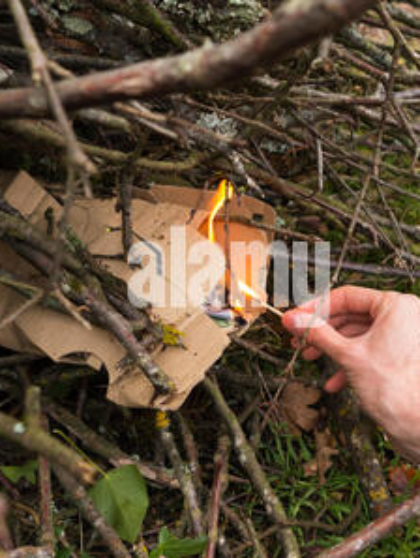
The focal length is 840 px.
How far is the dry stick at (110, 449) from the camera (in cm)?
61.5
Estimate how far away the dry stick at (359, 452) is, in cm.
67.0
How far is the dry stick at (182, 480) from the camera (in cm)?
60.7
